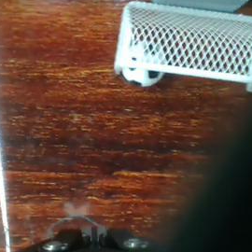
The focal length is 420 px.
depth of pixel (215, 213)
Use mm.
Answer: around 356 millimeters
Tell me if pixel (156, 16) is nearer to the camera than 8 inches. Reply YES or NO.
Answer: NO
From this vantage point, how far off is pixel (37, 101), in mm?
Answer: around 343 millimeters
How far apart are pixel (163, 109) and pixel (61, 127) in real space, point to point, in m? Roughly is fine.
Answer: around 0.09 meters
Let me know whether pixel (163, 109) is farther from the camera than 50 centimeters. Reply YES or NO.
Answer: NO
